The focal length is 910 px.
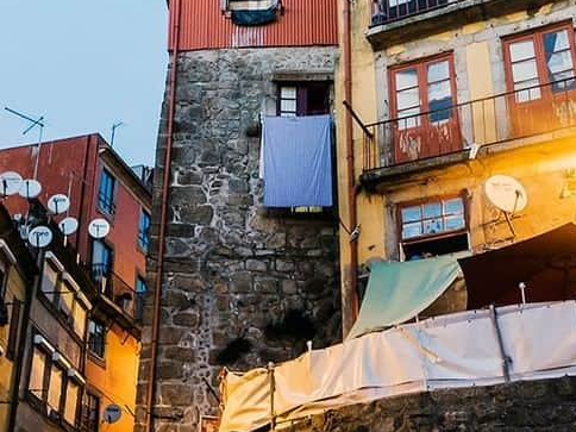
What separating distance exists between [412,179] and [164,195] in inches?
205

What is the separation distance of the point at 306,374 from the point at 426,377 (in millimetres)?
1807

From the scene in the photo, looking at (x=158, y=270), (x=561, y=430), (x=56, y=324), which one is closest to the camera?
(x=561, y=430)

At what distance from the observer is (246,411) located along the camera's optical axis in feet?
41.2

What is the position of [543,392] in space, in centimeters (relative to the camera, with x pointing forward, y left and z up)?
(988, -273, -189)

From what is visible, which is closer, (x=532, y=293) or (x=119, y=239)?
(x=532, y=293)

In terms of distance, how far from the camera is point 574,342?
33.3ft

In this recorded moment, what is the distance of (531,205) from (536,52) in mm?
3113

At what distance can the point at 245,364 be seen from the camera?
17249 millimetres

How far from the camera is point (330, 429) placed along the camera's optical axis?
11000 mm

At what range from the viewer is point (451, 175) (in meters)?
16.5

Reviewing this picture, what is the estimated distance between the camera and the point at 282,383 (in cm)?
1214

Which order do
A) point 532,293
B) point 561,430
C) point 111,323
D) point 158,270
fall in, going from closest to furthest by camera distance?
point 561,430 → point 532,293 → point 158,270 → point 111,323

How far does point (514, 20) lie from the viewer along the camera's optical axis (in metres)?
17.2

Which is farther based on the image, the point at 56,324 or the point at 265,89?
the point at 56,324

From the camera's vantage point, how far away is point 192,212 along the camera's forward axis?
61.3ft

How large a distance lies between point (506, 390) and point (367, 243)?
688cm

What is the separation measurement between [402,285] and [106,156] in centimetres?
2033

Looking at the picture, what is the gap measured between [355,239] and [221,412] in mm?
4828

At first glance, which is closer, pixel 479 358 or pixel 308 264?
pixel 479 358

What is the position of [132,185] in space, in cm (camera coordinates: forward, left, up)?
(3520, 604, 120)

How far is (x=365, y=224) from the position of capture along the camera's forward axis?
55.4 feet

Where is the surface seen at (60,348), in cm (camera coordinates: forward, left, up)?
(2739, 689, -399)
